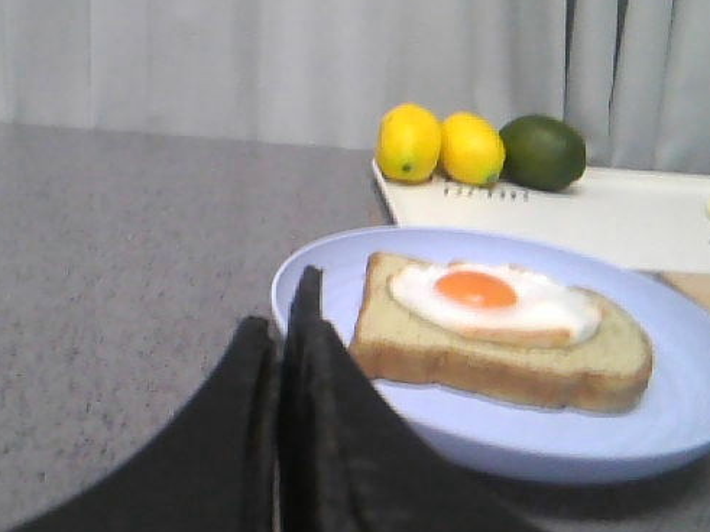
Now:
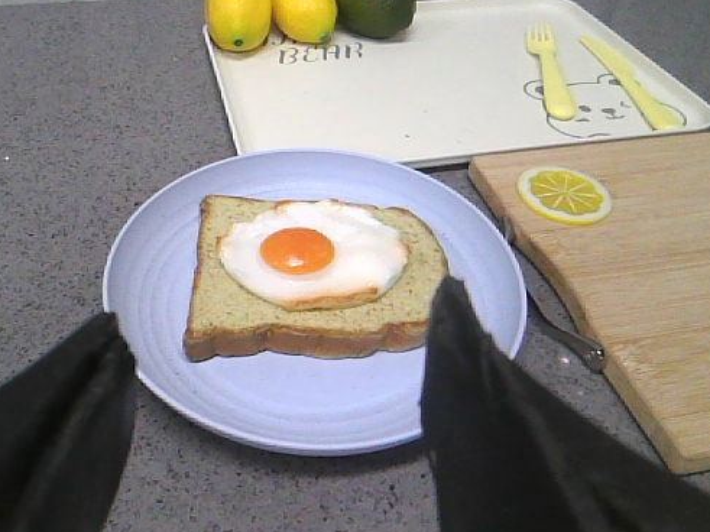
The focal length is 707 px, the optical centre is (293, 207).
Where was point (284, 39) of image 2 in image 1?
[448, 180]
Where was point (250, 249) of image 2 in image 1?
[423, 284]
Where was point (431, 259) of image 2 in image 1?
[627, 330]
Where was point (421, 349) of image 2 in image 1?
[620, 417]
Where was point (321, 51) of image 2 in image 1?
[486, 192]
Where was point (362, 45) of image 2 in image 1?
[528, 192]
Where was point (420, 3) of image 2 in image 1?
[588, 168]
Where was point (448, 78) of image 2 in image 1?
[624, 224]
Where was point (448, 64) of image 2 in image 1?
[622, 215]
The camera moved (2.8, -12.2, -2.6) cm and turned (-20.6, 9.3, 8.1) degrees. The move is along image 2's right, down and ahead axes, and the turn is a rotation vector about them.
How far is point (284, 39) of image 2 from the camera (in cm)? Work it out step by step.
Same point in image 1: (448, 180)
Lens distortion: small
Without the rotation = (448, 180) rotated by (20.6, -9.3, -8.1) degrees = (314, -102)
Shift in y = -102 − 39 = -141 px
Pixels from centre = -102 − 207 = -309 px
Depth = (focal length × move down − pixels from centre × move ahead) ÷ shift = (707 × (-12.2) − (-309) × (-2.6)) ÷ (-141) = (-8625.4 − 803.4) ÷ (-141) = -9428.8 ÷ (-141) = 66.9 cm
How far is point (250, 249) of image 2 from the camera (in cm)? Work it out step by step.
Same point in image 1: (423, 284)
Lens distortion: small
Without the rotation = (423, 284) rotated by (20.6, -9.3, -8.1) degrees = (299, 15)
Shift in y = 15 − 249 = -234 px
Pixels from centre = 15 − 207 = -192 px
Depth = (focal length × move down − pixels from centre × move ahead) ÷ shift = (707 × (-12.2) − (-192) × (-2.6)) ÷ (-234) = (-8625.4 − 499.2) ÷ (-234) = -9124.6 ÷ (-234) = 39.0 cm
